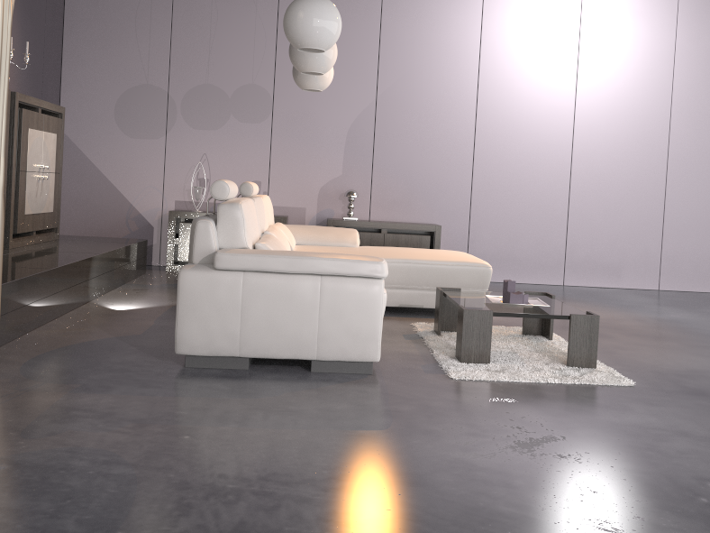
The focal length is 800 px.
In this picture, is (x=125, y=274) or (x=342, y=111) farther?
(x=342, y=111)

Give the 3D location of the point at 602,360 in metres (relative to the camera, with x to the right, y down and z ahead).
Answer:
(1.34, 0.51, 4.33)

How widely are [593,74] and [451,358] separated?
481cm

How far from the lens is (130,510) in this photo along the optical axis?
6.88 feet

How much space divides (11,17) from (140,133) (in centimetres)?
438

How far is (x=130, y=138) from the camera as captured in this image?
7.66 metres

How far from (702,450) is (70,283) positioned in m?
3.69

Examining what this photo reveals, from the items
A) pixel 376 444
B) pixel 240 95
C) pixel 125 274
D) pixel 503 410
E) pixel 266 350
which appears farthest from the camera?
pixel 240 95

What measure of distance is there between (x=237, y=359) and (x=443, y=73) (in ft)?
16.0

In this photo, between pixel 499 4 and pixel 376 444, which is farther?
pixel 499 4

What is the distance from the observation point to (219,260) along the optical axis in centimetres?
361

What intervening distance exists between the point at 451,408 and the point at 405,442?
50 centimetres

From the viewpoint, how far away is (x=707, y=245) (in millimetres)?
8043

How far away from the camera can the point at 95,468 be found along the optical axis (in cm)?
238

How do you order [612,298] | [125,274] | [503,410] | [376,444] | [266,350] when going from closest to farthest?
[376,444] < [503,410] < [266,350] < [125,274] < [612,298]

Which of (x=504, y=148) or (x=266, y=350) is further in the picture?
(x=504, y=148)

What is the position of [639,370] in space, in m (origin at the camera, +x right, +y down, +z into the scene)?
(1.47, 0.54, 4.11)

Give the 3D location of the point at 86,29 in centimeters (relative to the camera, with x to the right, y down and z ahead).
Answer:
(-254, -225, 754)

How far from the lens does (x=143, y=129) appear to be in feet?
25.1

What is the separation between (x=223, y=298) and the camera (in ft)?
11.9

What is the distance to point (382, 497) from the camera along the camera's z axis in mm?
2256

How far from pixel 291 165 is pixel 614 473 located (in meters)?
5.67

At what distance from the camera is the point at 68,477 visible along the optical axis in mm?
2298
